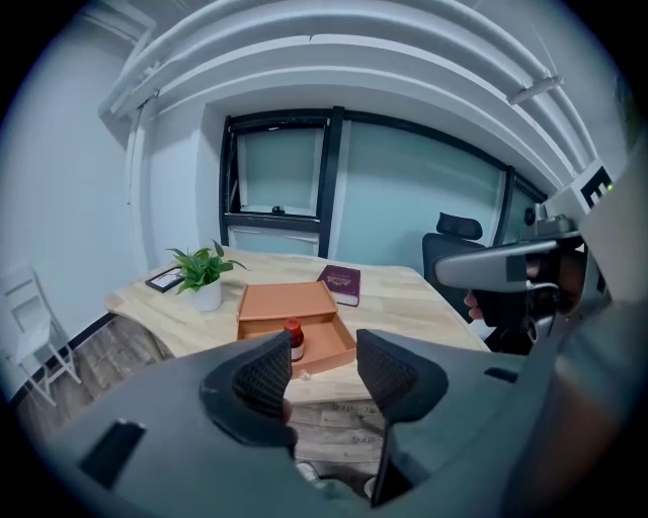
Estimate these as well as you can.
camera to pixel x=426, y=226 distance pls 1123 millimeters or so.
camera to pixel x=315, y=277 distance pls 680 millimeters or so.
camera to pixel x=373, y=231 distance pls 1188 millimeters or so.
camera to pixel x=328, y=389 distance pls 239 millimeters or so.
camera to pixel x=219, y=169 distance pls 1010 millimeters or so.
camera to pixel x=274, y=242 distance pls 1279 millimeters or so.
